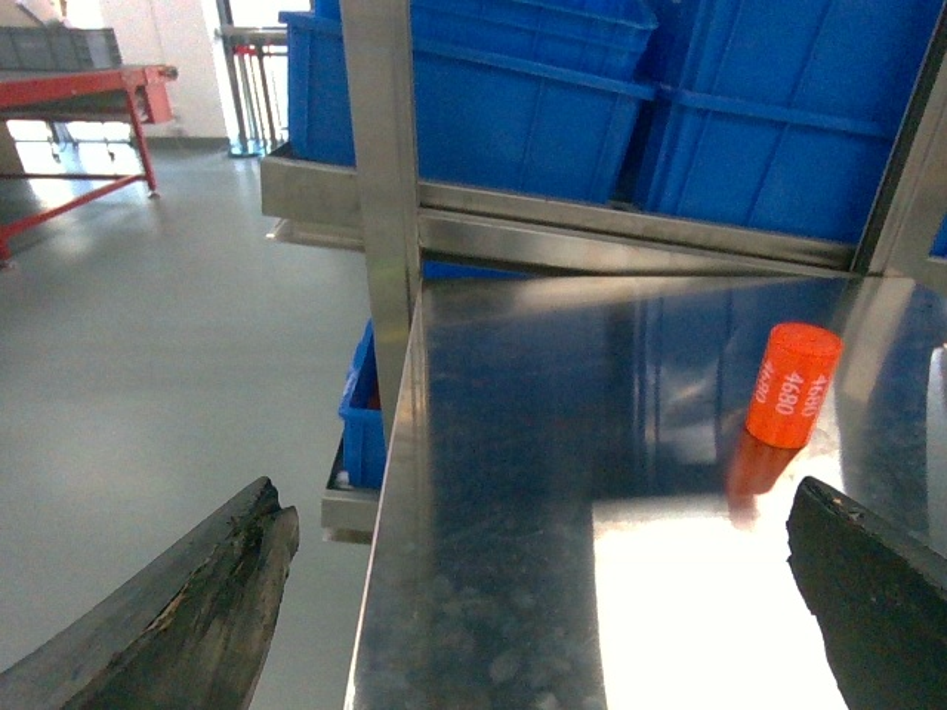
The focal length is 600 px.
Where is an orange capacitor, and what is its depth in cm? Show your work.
Position in the image: (804, 354)
Edge pixels: (772, 444), (811, 326)
Size in the image = sqrt((811 - 772)^2 + (444 - 326)^2) = 124 px
Physical size ≈ 9.1 cm
Depth = focal length * physical size / size in the image = 600 * 9.1 / 124 = 44.0 cm
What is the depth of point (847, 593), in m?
0.086
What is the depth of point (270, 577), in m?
0.093
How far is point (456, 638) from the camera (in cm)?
30.6
